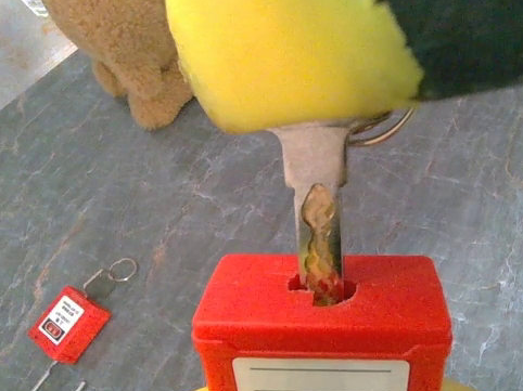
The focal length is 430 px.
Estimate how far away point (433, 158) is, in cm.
32.6
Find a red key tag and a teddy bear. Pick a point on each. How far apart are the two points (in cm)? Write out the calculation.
Red key tag: at (67, 326), depth ≈ 30.7 cm
Teddy bear: at (116, 25), depth ≈ 33.0 cm
Offset across the image ≈ 23.2 cm
Depth offset = 33.0 - 30.7 = 2.3 cm
Total distance = √(offset across the image² + depth offset²) = √(23.2² + 2.3²) = 23.3 cm
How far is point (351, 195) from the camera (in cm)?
32.8
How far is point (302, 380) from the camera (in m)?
0.07
